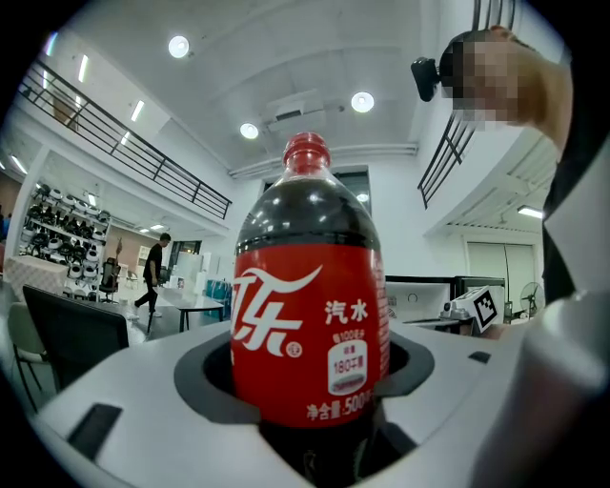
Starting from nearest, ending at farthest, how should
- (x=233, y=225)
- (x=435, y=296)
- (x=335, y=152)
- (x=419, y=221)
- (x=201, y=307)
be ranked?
(x=435, y=296), (x=201, y=307), (x=419, y=221), (x=335, y=152), (x=233, y=225)

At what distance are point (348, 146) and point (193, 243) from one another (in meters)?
6.45

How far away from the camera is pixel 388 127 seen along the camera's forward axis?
120.73 inches

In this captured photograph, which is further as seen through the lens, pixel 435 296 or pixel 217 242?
pixel 217 242

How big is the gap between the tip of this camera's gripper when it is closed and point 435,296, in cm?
64.5

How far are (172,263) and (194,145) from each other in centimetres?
456.0

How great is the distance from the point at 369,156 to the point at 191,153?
540.1 cm

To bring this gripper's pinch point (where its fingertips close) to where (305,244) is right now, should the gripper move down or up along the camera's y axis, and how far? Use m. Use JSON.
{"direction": "up", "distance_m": 0.054}

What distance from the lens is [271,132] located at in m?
3.63

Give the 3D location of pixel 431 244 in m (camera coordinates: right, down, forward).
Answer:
(2.838, -0.043, 2.701)

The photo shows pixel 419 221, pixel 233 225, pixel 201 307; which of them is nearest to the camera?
pixel 201 307

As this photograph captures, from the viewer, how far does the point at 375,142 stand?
357.6 centimetres

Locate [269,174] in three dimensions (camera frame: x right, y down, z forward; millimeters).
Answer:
(-1323, -2498, 4639)

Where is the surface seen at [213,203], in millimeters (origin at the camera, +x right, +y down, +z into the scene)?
(-3043, -1389, 4078)

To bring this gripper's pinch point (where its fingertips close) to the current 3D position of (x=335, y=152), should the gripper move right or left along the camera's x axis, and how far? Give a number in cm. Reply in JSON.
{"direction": "right", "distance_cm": 81.4}

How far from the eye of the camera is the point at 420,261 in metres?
2.71

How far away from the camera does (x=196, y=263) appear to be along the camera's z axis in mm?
3980

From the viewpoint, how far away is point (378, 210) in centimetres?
334.9

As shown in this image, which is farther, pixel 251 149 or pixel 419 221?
pixel 251 149

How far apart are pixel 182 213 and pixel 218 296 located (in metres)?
2.48

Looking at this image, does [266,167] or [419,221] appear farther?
[266,167]

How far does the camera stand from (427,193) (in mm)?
2742

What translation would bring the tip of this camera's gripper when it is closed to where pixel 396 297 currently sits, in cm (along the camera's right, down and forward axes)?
(42.7, 19.7, 50.2)

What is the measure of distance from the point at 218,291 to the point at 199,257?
1794 millimetres

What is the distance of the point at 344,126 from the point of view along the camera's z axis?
3.35 m

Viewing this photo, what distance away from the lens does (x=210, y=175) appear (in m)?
3.94

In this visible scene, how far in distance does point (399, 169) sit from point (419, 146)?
0.89 metres
